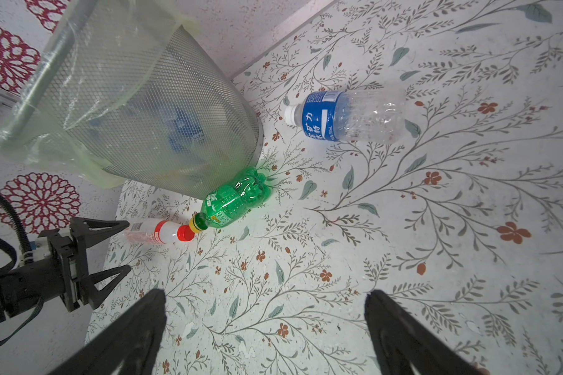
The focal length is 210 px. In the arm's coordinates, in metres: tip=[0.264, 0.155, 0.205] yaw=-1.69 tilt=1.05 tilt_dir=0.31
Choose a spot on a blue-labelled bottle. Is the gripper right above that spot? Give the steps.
Blue-labelled bottle: at (342, 117)
Going straight down, the gripper lands at: (369, 297)
Error right in the picture ≈ 0.018 m, after correcting for the viewing angle (in raw pixels, the point is left of the landing spot)
Error up in the picture ≈ 0.189 m
Picture right, in the arm's axes = (cos(yaw), sin(yaw)) = (cos(-1.69), sin(-1.69)) = (-0.119, -0.993)
Picture up, in the arm's axes = (-sin(yaw), cos(yaw)) = (0.993, -0.119)
Move = error right * picture right + error up * picture up = 0.018 * (-0.119, -0.993) + 0.189 * (0.993, -0.119) = (0.186, -0.040) m
Target = tip + move = (0.264, 0.155) + (0.186, -0.040) = (0.450, 0.115) m
Length of the move = sqrt(0.186^2 + (-0.040)^2) = 0.190 m
Lined up (within 0.02 m)? 0.190 >= 0.02, so no
